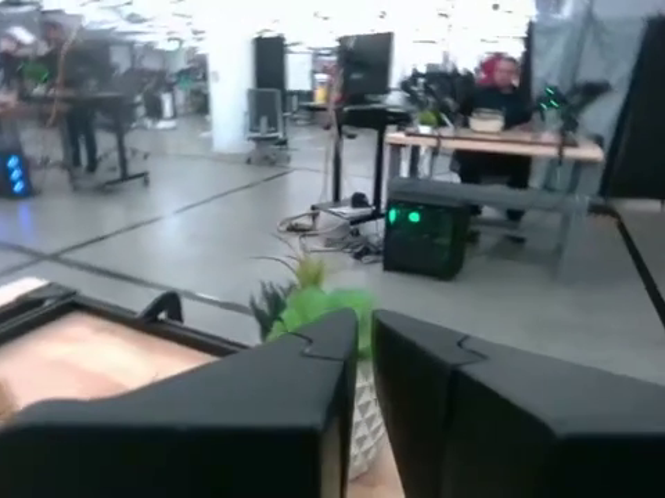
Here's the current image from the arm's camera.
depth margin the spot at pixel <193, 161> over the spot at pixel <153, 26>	0.87 meters
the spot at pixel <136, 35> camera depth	4.60 meters
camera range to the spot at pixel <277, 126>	5.42 meters
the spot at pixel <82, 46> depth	4.40 meters
